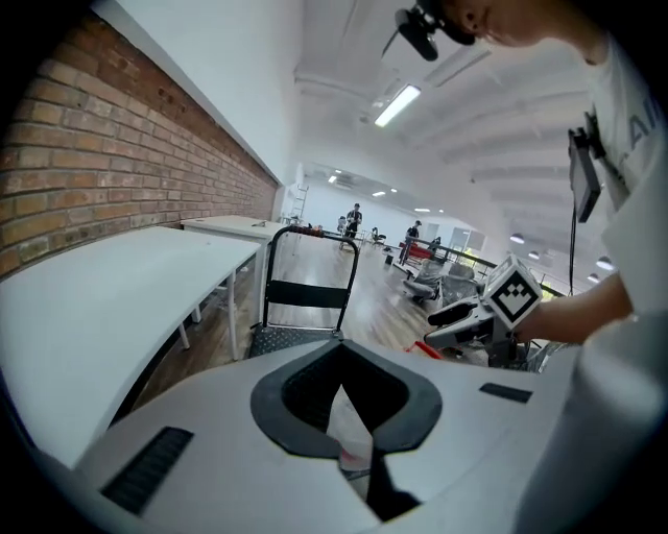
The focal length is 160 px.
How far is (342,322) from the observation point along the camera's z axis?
1486 millimetres

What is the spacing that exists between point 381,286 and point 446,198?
3.46 metres

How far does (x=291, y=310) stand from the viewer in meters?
1.47

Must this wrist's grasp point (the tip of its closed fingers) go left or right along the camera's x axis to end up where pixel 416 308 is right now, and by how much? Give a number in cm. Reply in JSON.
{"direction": "right", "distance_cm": 120.2}

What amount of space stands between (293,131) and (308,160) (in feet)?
2.62

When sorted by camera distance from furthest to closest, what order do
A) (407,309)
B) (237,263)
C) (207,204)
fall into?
(407,309) → (207,204) → (237,263)

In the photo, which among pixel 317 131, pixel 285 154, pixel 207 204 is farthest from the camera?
pixel 317 131

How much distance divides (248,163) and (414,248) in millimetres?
4417

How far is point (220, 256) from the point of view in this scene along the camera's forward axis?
0.43 metres

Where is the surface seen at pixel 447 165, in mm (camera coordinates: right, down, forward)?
(3201, -2871, 3518)

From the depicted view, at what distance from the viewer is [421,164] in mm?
3499

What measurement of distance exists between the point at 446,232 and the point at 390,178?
2.50 m

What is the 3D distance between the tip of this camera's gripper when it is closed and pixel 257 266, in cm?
92.5

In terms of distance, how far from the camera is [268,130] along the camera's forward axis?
4.416ft

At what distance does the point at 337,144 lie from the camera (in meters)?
3.15

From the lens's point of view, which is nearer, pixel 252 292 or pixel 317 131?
pixel 252 292

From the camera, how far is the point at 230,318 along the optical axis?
27.51 inches

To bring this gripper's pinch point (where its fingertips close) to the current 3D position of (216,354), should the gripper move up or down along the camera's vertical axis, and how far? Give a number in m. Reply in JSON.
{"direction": "down", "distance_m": 0.515}

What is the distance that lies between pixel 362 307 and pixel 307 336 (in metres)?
1.05

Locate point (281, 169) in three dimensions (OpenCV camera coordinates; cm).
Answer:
(-96.5, -170.5, 247.6)

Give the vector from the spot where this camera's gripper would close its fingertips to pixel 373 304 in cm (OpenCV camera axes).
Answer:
(48.5, 46.0, 189.8)

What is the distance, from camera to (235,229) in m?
0.81

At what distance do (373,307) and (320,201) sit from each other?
431.9 centimetres

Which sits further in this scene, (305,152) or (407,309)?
(305,152)

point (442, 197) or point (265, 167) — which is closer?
point (265, 167)

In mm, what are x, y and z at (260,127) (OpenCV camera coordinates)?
(-715, -1311, 1132)

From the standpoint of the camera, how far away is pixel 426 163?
3493 mm
